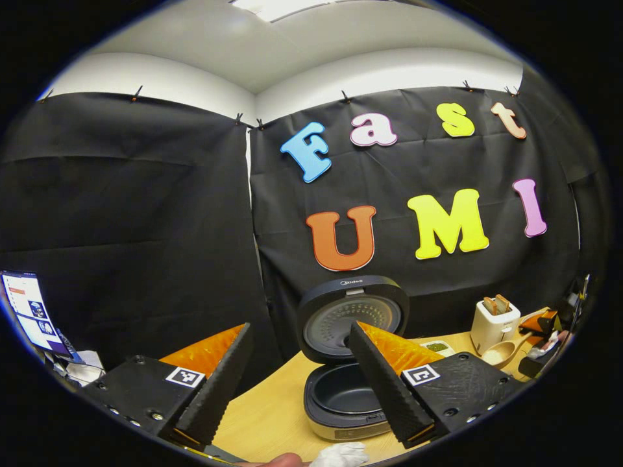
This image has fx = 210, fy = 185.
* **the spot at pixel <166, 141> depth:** 63 cm
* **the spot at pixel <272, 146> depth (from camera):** 104 cm
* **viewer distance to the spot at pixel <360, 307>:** 34 cm
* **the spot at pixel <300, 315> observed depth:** 33 cm
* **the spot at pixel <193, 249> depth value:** 72 cm
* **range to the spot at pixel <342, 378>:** 35 cm
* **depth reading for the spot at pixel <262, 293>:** 97 cm
